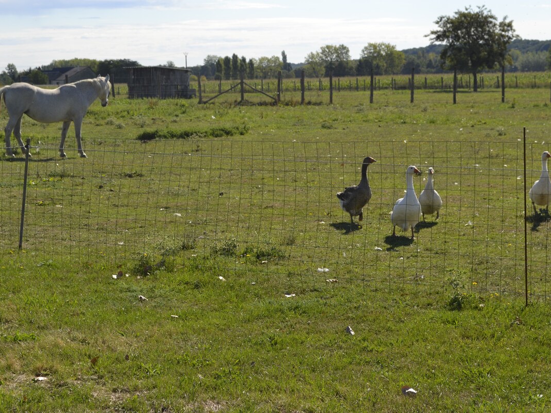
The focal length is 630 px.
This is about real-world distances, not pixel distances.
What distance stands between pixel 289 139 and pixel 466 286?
585 inches

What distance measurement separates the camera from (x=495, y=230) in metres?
10.2

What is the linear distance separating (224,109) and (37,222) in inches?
887

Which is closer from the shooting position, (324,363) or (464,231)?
(324,363)

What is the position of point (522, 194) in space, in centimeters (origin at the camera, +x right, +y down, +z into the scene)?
(484, -24, 1246)

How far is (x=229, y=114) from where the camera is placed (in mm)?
29867

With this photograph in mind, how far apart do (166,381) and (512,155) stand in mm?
14281

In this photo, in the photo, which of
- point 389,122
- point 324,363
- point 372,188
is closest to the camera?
point 324,363

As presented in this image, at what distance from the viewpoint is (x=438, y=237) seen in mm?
9828

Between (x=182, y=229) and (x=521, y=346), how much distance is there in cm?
594

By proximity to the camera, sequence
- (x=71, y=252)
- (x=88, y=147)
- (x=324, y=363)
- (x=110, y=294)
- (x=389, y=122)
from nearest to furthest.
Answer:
(x=324, y=363) → (x=110, y=294) → (x=71, y=252) → (x=88, y=147) → (x=389, y=122)

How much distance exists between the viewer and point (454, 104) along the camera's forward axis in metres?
35.2

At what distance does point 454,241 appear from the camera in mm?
9674

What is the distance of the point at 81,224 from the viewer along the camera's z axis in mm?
10719

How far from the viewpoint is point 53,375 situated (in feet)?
17.8

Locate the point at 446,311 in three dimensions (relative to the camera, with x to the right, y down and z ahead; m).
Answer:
(1.82, 1.12, 6.73)

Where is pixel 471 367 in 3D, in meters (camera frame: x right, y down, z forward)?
(1.69, 1.39, 5.47)

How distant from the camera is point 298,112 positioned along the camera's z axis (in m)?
30.5

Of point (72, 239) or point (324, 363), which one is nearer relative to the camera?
point (324, 363)

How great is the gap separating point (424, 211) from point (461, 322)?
452 centimetres

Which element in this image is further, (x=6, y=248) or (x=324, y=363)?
(x=6, y=248)

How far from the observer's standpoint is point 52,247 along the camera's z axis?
9.20 meters

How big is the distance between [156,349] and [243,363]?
2.81ft
